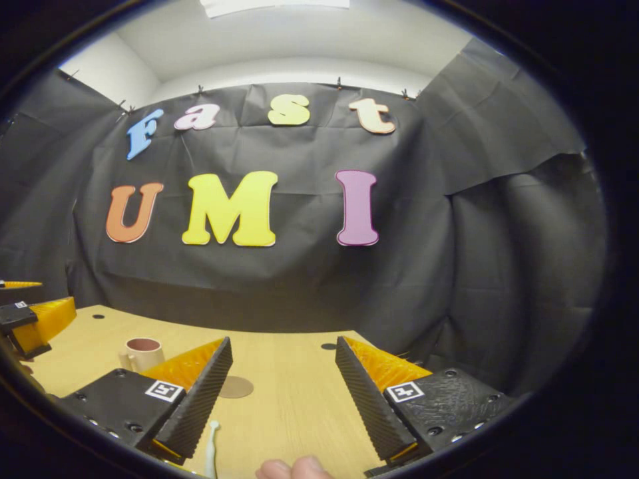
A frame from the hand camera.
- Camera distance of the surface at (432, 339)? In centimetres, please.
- 74.6 cm
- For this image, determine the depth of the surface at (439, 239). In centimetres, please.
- 77.1 cm
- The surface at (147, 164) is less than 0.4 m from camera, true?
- no
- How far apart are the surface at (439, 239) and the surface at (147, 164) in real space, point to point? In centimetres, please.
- 138.4 cm
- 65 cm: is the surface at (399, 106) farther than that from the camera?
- yes
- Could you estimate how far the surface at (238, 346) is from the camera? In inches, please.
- 21.1 in
